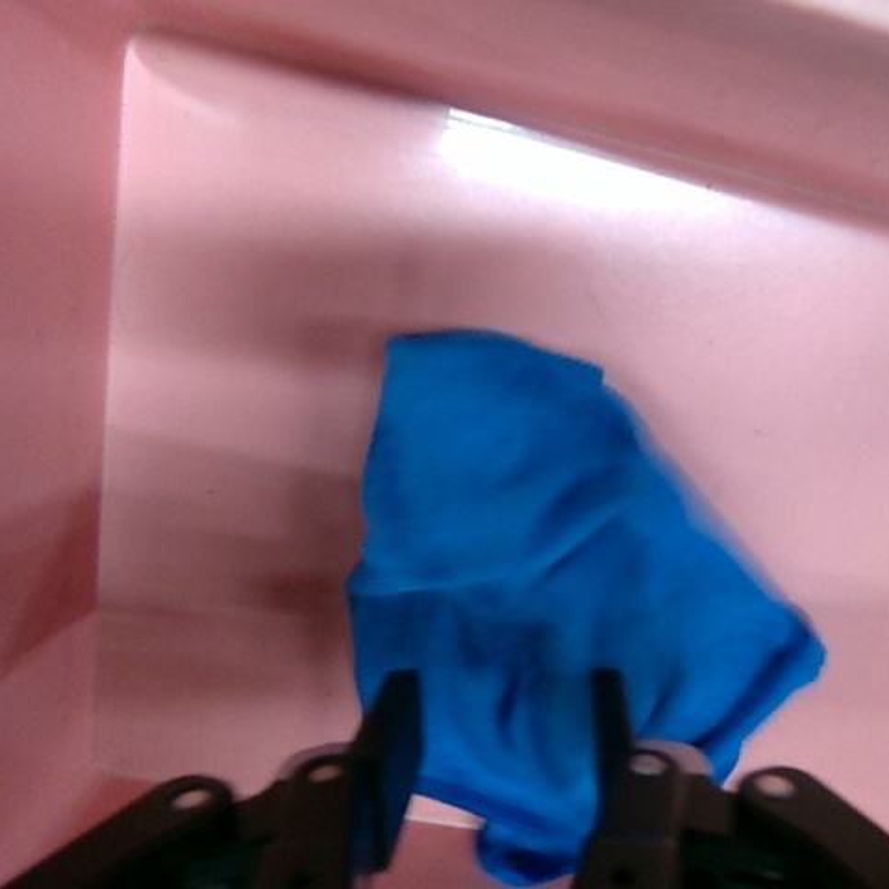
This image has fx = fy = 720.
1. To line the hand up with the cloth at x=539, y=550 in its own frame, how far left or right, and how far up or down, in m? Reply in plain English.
Go 0.008m to the right and 0.035m up.
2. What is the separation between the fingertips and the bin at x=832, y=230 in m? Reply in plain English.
Close to 0.140m.
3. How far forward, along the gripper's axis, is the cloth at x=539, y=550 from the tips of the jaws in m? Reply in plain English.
0.006m or so.
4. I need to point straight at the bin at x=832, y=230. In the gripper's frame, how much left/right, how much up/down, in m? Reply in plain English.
It's 0.081m to the right and 0.111m up.
